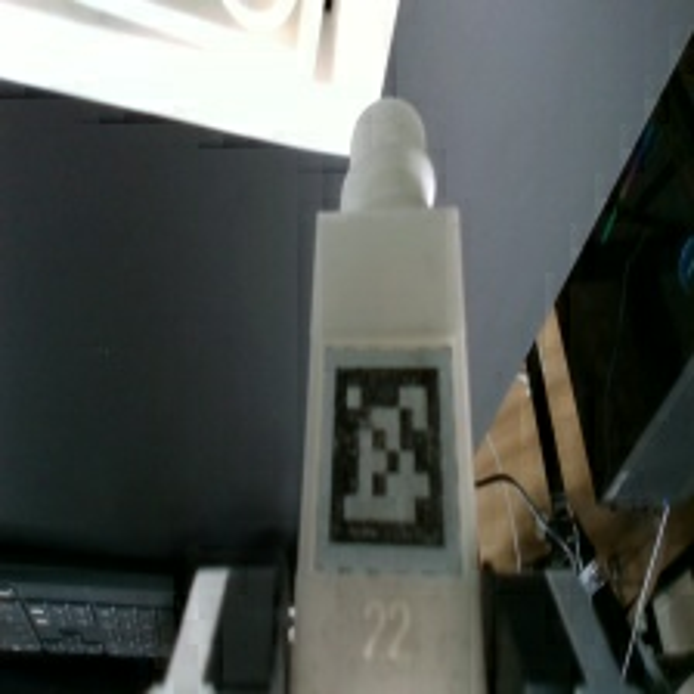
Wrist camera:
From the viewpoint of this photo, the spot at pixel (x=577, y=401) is 50.5 in away.
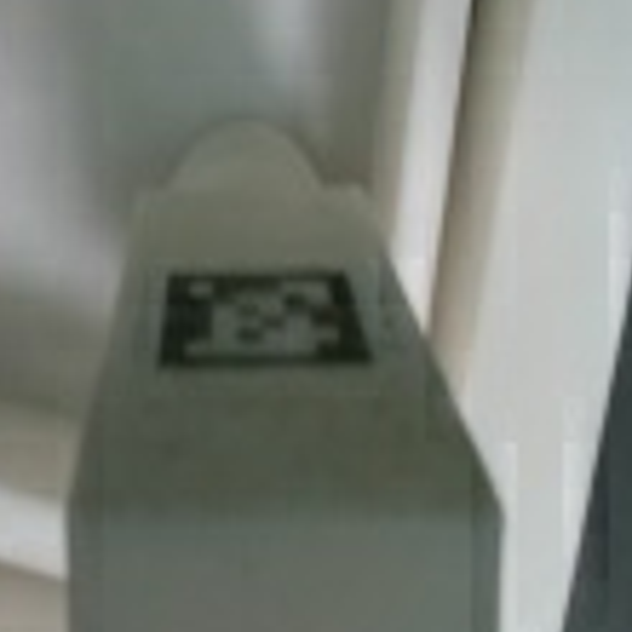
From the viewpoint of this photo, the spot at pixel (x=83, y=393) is 6.2 in away.
